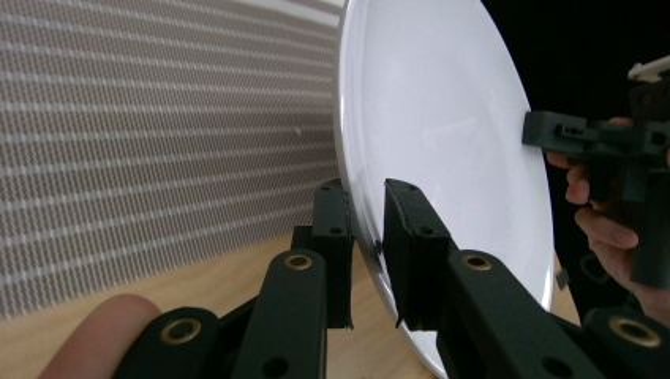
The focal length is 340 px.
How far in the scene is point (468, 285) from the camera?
0.063 m

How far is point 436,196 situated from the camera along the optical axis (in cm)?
17.7

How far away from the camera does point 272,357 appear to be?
1.92 inches

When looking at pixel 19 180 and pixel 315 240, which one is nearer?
pixel 315 240

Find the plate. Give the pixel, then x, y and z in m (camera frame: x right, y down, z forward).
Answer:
[441, 142], at (0.058, -0.025, 0.184)

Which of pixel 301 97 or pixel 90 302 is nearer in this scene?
pixel 90 302

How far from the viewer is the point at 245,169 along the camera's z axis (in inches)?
7.39

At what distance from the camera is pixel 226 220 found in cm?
17.2

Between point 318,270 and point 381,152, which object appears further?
point 381,152

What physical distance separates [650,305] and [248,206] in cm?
29.8

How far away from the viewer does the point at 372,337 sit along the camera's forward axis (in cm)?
22.1

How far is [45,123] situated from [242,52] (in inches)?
4.38

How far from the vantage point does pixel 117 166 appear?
146 millimetres

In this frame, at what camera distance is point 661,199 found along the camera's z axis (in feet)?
0.748

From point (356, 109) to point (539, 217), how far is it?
0.185 metres

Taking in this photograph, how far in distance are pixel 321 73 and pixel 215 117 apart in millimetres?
101

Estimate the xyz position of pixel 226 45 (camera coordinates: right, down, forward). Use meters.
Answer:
(-0.063, -0.085, 0.202)

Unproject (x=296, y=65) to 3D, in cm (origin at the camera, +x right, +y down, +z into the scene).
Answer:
(-2.6, -8.6, 23.8)
